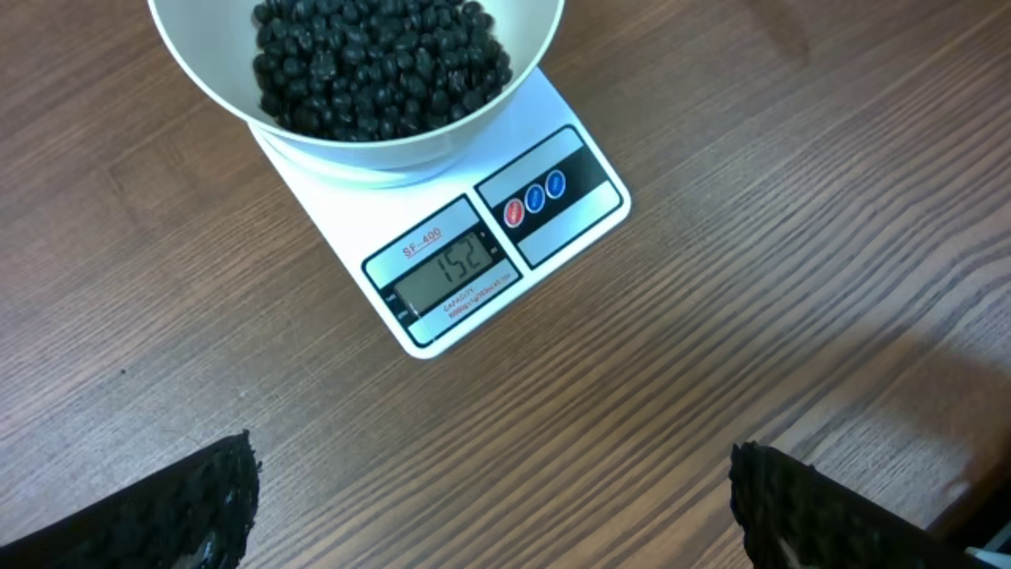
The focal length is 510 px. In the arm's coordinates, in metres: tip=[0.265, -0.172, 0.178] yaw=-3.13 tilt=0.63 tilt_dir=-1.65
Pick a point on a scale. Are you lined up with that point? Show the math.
Scale: at (451, 231)
Where the gripper would land if it went straight down: (481, 406)
Offset right in the picture ≈ -0.019 m
Offset up in the picture ≈ 0.091 m
Picture right, in the arm's axes = (cos(yaw), sin(yaw)) = (cos(-3.13), sin(-3.13)) = (-1.000, -0.012)
Picture up, in the arm's axes = (-sin(yaw), cos(yaw)) = (0.012, -1.000)
Move = offset right × picture right + offset up × picture up = -0.019 × (-1.000, -0.012) + 0.091 × (0.012, -1.000) = (0.020, -0.091) m
Target = tip + move = (0.265, -0.172) + (0.020, -0.091) = (0.285, -0.263) m
Distance to move = √(0.020² + (-0.091)²) = 0.093 m
Lined up (within 0.02 m)? 0.093 ≥ 0.02, so no
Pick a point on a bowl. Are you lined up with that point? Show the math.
Bowl: at (206, 26)
Where the gripper would land if it went straight down: (481, 406)
Offset right in the picture ≈ -0.123 m
Offset up in the picture ≈ 0.163 m
Picture right, in the arm's axes = (cos(yaw), sin(yaw)) = (cos(-3.13), sin(-3.13)) = (-1.000, -0.012)
Picture up, in the arm's axes = (-sin(yaw), cos(yaw)) = (0.012, -1.000)
Move = offset right × picture right + offset up × picture up = -0.123 × (-1.000, -0.012) + 0.163 × (0.012, -1.000) = (0.125, -0.162) m
Target = tip + move = (0.265, -0.172) + (0.125, -0.162) = (0.390, -0.334) m
Distance to move = √(0.125² + (-0.162)²) = 0.205 m
Lined up (within 0.02 m)? 0.205 ≥ 0.02, so no
